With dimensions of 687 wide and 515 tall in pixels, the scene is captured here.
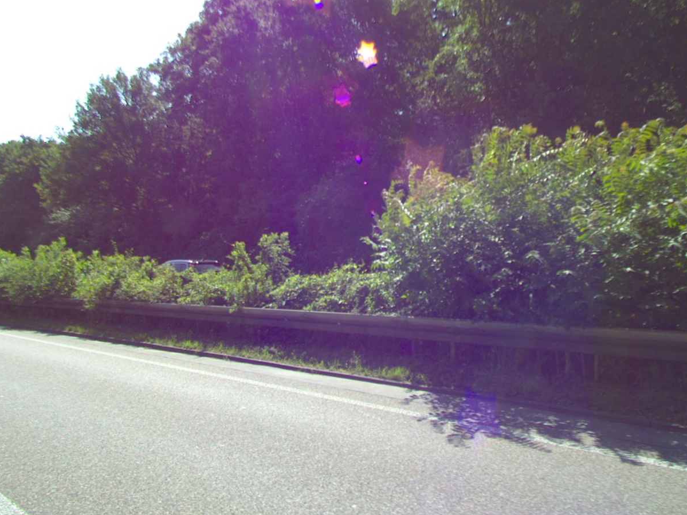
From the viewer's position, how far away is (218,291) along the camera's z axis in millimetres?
11939

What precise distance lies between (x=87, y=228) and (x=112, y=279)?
50.0 metres

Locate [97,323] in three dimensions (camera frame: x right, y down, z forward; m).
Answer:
(-6.56, 1.74, 15.82)

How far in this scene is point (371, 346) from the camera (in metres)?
9.28

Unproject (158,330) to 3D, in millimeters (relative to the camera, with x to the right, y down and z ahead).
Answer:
(-4226, 1627, 13467)

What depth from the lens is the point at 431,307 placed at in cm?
861

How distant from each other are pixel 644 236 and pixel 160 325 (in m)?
11.0

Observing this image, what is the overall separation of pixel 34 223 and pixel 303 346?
74.4m

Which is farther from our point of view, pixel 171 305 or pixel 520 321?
pixel 171 305

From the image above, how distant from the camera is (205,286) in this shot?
11887 millimetres

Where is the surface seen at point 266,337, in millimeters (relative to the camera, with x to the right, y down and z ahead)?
(-1477, 1520, 11218)

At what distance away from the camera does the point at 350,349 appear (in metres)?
9.20

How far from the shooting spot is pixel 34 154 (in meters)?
75.0

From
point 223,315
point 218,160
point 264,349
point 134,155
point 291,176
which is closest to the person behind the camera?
point 264,349

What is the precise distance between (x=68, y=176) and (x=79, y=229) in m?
9.20

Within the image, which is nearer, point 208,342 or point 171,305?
point 208,342

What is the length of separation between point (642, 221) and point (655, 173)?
1.72 feet

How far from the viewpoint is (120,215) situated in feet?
190

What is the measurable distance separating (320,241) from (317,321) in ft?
79.8

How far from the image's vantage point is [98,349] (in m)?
12.0

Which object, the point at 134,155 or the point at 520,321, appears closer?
the point at 520,321

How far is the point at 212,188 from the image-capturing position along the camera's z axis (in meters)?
47.8

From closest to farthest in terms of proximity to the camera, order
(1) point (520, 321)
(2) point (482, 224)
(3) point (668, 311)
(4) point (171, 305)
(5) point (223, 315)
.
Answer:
(3) point (668, 311), (1) point (520, 321), (2) point (482, 224), (5) point (223, 315), (4) point (171, 305)
